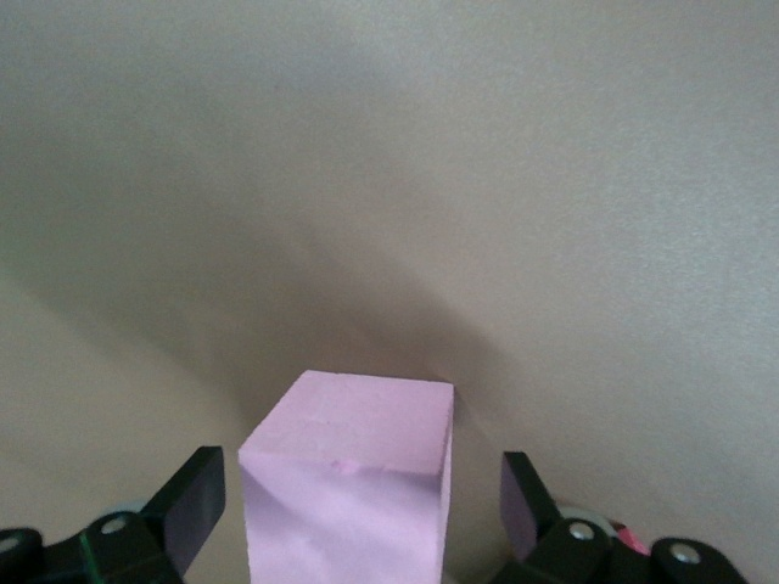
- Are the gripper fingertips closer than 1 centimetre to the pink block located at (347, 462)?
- No
